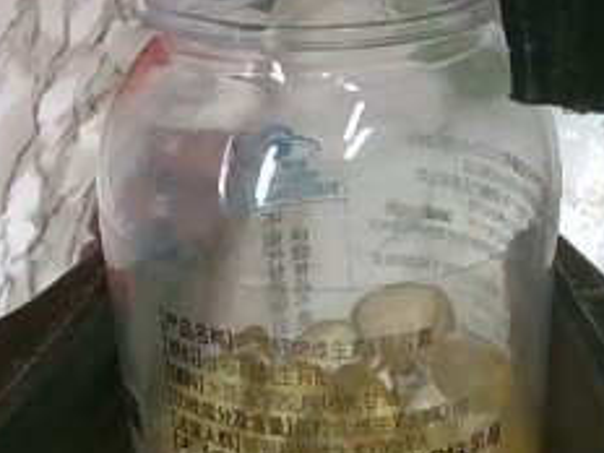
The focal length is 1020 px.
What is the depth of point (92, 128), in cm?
39.5
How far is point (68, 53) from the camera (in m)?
0.413
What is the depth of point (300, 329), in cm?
9.6
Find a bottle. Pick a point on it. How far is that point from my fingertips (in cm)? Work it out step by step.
Where the fingertips would meet: pixel (348, 255), depth ≈ 14.9 cm
Bottle: pixel (329, 191), depth ≈ 9.3 cm
Ahead = object depth − fingertip depth = 9.3 − 14.9 = -5.6 cm
Right of the fingertips ≈ 0.1 cm
Down from the fingertips ≈ -1.3 cm
Total distance = √(ahead² + right² + down²) = √((-5.6)² + 0.1² + (-1.3)²) = 5.7 cm
